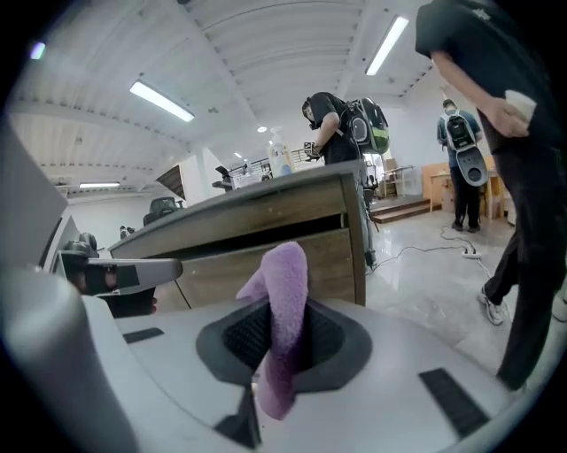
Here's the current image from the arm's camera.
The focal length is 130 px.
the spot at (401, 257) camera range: 41.8 inches.
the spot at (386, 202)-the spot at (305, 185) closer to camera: The spot at (305, 185).
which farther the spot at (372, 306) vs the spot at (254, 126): The spot at (254, 126).
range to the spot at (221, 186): 21.5 inches.
